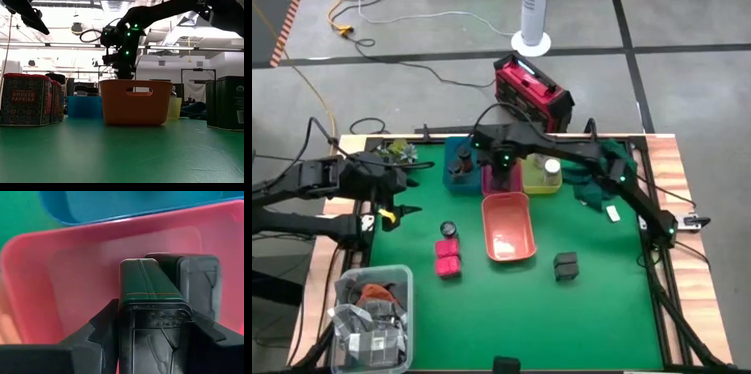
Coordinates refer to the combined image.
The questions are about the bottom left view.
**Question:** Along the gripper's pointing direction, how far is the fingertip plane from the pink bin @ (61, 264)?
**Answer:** 7.3cm

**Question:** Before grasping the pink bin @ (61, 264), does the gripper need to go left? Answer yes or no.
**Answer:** yes

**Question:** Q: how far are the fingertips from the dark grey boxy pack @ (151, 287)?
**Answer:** 2.6cm

